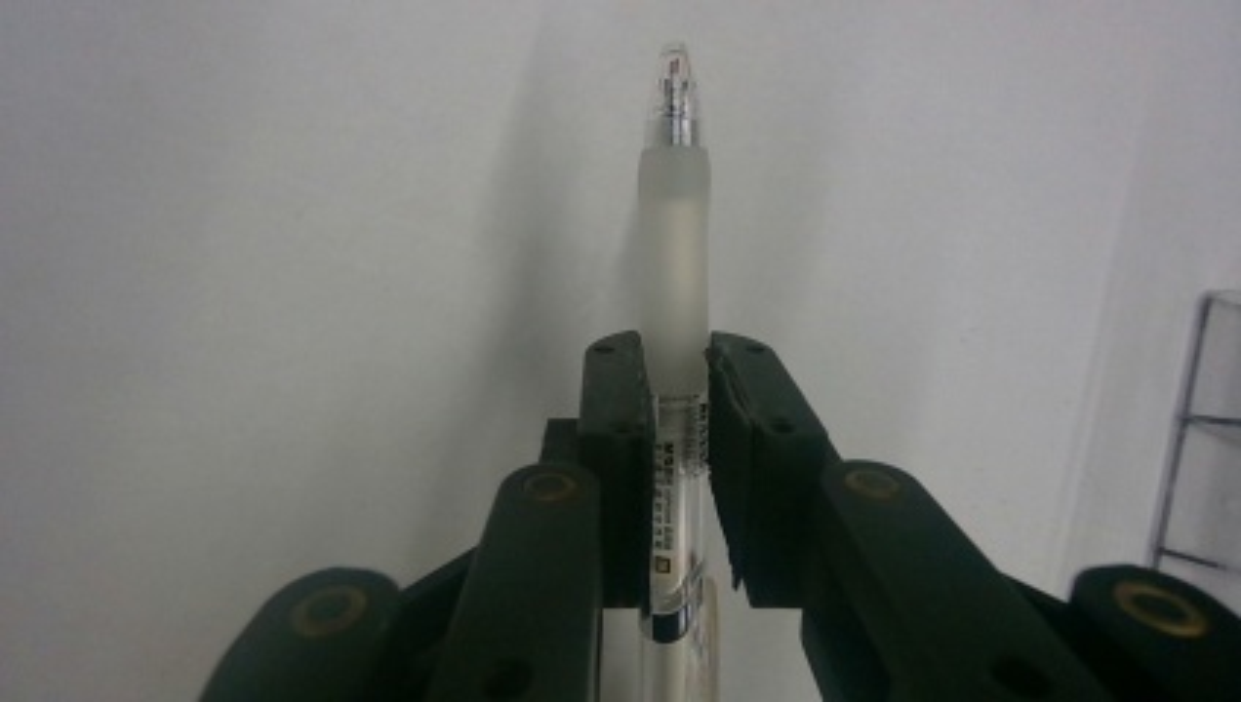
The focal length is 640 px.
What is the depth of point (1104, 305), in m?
0.19
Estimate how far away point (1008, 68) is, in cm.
17.5
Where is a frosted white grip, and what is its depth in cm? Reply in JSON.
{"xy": [674, 171], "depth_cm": 8.3}
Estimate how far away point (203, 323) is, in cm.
11.1
